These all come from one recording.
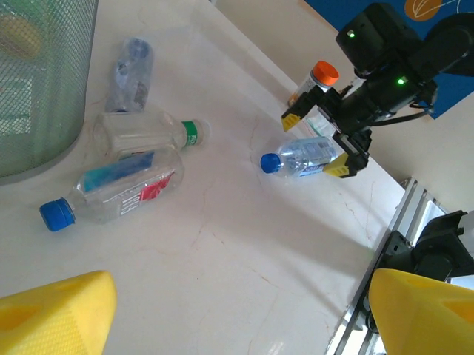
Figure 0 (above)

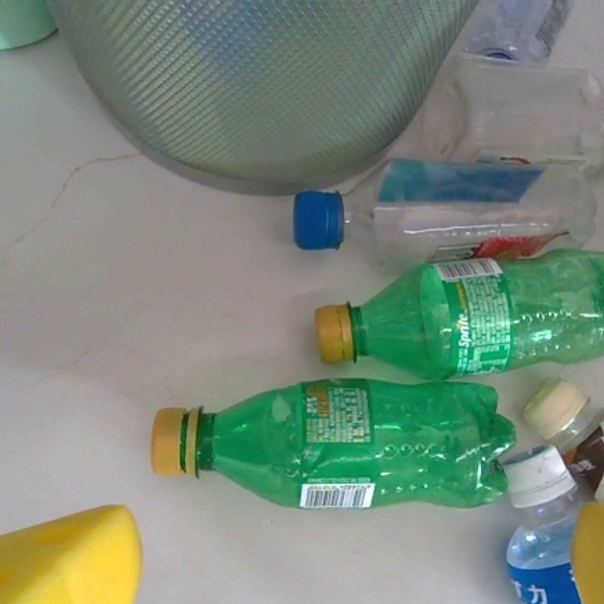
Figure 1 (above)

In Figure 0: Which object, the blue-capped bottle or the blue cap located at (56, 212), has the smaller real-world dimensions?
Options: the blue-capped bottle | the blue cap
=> the blue cap
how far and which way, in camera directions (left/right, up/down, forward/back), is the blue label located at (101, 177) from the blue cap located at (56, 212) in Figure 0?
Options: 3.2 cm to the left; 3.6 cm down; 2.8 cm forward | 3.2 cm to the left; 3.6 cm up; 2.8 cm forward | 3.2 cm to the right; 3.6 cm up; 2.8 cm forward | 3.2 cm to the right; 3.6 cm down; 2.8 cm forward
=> 3.2 cm to the right; 3.6 cm up; 2.8 cm forward
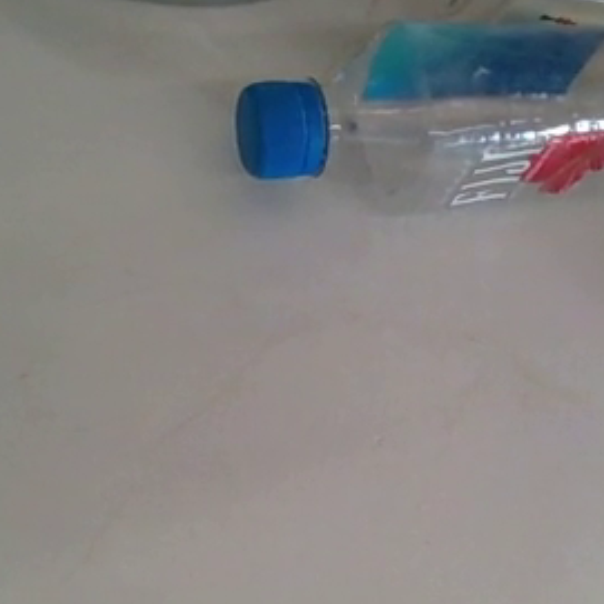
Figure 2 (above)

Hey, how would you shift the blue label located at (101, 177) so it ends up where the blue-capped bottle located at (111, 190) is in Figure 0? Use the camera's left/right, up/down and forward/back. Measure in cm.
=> 1.2 cm to the right; 1.4 cm down; 0.2 cm back
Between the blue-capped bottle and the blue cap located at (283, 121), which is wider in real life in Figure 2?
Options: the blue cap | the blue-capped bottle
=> the blue-capped bottle
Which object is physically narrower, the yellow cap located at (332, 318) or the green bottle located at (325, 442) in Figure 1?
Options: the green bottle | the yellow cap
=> the yellow cap
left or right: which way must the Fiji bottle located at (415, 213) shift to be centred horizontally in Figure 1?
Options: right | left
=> left
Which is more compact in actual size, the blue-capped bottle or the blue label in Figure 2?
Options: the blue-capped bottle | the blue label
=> the blue label
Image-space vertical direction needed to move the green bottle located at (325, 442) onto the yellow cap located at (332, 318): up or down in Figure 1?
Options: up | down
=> up
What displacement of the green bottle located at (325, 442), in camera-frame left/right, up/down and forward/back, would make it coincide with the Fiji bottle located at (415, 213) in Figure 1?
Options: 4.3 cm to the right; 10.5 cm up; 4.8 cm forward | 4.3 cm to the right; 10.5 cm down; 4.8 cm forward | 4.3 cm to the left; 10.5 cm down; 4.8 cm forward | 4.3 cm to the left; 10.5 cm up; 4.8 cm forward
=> 4.3 cm to the right; 10.5 cm up; 4.8 cm forward
